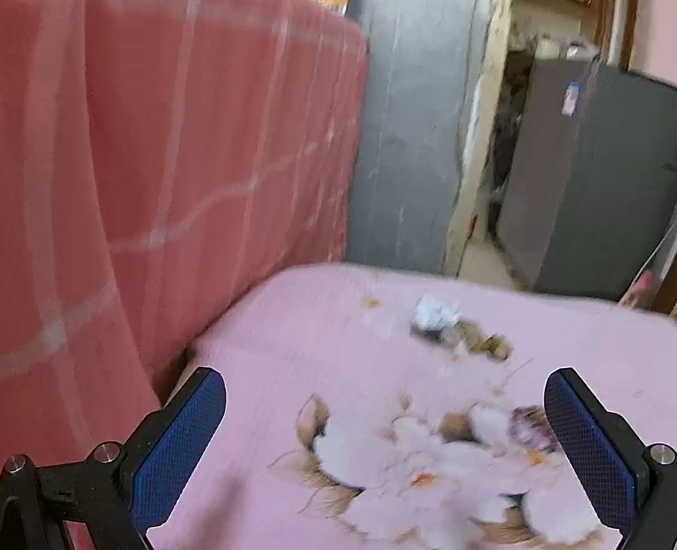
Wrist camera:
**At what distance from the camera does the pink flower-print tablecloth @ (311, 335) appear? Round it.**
26 centimetres

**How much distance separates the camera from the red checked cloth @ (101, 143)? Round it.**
10 centimetres

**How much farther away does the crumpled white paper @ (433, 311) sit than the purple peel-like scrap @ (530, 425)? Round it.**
6 centimetres

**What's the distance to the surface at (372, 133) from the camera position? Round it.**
66 centimetres

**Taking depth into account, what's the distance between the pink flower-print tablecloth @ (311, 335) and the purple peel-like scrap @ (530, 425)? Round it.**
16 centimetres

